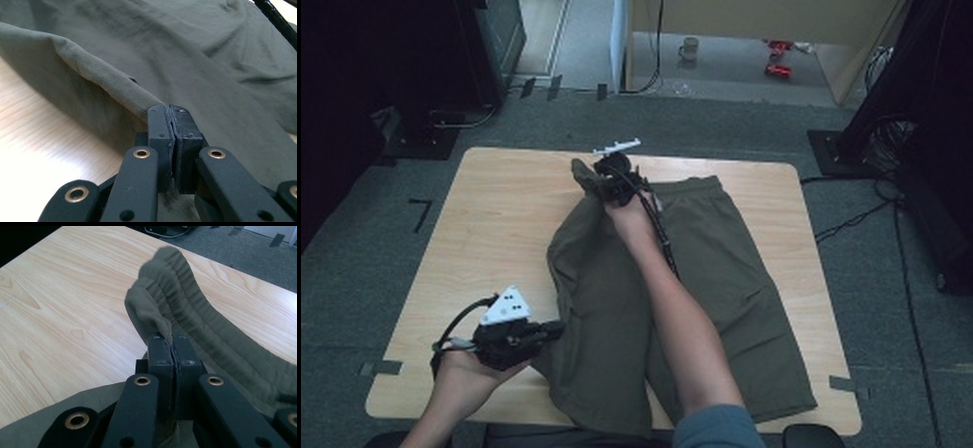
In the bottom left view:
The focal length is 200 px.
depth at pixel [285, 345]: 20 cm.
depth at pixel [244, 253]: 118 cm.
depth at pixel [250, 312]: 23 cm.
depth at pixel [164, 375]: 8 cm.
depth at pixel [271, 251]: 116 cm.
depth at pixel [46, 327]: 25 cm.
